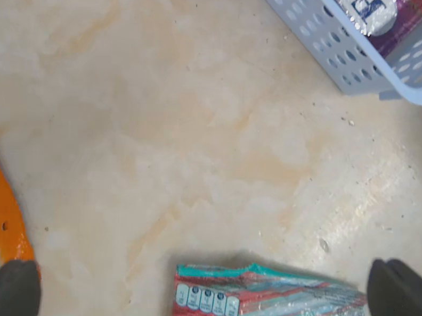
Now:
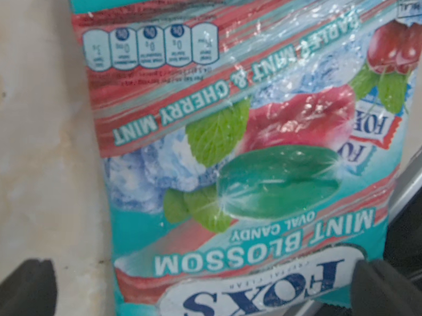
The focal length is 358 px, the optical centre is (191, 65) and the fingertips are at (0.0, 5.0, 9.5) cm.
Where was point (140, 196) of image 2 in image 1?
out of view
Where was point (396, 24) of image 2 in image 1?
out of view
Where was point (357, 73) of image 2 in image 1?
out of view
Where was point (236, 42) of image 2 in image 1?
[247, 311]
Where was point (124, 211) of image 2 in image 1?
out of view
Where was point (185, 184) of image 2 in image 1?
out of view
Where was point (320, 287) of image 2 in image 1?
out of view
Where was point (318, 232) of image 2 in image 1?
out of view
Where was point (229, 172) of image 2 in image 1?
out of view
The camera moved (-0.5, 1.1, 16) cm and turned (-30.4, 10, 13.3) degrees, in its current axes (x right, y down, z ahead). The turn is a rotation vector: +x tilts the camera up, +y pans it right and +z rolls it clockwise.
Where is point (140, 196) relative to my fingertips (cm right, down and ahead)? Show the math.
Match in image 1: out of view, so can't triangulate
Estimated depth ≈ 12.7 cm
Right of the camera ≈ -1.8 cm
Down from the camera ≈ 4.4 cm
From the fingertips = (right, down, depth) − fingertips = (-1.8, 4.4, 12.7) − (0.0, 5.0, 9.5) = (-1.8, -0.6, 3.2) cm
Between the fingers? no
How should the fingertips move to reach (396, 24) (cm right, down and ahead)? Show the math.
Match in image 1: out of view, so can't triangulate
Estimated depth ≈ 12.4 cm
Right of the camera = (x − centre x) × depth / focal length = (396 − 191) × 12.4 / 358 = 7.1 cm
Down from the camera = (y − centre y) × depth / focal length = (24 − 65) × 12.4 / 358 = -1.4 cm
From the fingertips = (right, down, depth) − fingertips = (7.1, -1.4, 12.4) − (0.0, 5.0, 9.5) = (7.1, -6.4, 2.9) cm
Between the fingers? no
